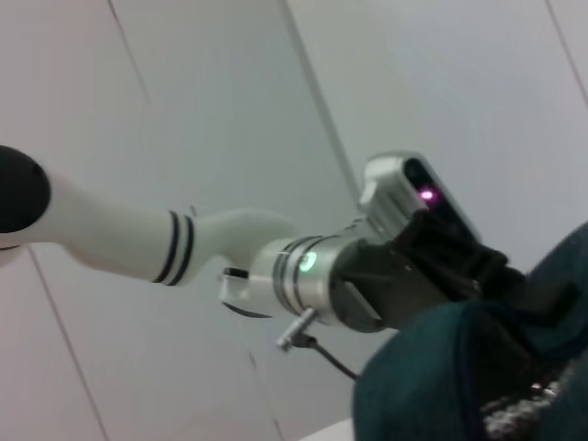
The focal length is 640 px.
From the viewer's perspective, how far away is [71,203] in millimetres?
475

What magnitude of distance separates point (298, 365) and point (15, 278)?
2.124 ft

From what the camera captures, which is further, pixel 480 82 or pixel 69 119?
pixel 69 119

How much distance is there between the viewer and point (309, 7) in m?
1.30

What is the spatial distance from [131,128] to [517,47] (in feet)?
3.05

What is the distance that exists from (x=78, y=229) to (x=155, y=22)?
109.6cm

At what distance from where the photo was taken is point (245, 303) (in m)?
0.53

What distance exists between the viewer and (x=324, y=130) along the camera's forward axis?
1474mm

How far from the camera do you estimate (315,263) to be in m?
0.44

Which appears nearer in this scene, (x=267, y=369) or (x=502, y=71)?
(x=502, y=71)

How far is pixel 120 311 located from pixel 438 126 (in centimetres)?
81.3

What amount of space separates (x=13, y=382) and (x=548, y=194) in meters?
1.16

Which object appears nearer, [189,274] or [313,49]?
[189,274]

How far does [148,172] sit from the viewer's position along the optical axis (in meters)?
1.45

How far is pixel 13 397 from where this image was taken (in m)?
1.40

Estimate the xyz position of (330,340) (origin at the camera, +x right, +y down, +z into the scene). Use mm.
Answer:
(81, 267, 1417)

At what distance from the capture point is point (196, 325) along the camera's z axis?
1.42 m

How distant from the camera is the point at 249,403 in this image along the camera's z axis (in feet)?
4.64

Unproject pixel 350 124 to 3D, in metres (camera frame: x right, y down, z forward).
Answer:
(0.115, -0.195, 1.307)

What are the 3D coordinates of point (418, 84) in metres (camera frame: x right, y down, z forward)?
(0.192, -0.210, 0.999)

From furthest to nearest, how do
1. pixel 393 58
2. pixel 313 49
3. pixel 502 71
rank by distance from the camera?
pixel 313 49 > pixel 393 58 > pixel 502 71

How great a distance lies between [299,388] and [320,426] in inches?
3.75

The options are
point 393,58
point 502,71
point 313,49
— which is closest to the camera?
point 502,71
